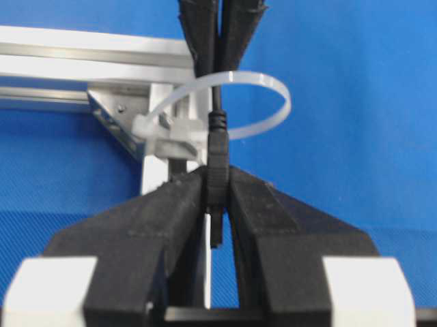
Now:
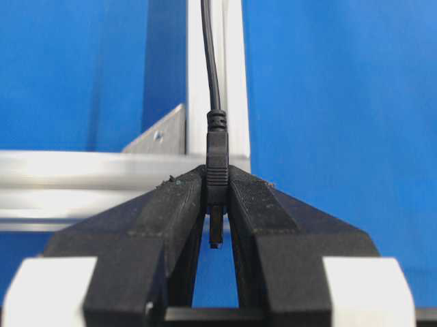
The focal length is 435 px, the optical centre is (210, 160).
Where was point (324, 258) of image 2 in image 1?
on the gripper
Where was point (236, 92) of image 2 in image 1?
out of view
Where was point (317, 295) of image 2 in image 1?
on the gripper
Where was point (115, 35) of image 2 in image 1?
out of view
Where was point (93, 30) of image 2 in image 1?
out of view
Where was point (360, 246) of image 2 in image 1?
on the gripper
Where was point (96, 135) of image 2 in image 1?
out of view
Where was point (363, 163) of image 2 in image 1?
out of view
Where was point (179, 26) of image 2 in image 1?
out of view
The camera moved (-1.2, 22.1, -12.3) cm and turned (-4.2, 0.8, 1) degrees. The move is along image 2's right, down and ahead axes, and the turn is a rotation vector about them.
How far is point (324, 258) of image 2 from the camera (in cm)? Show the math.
Match in image 1: it moves with the camera, so can't triangulate
Estimated depth ~ 6.9 cm
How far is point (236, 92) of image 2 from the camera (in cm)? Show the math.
Match in image 1: out of view, so can't triangulate
Estimated depth ~ 22.4 cm
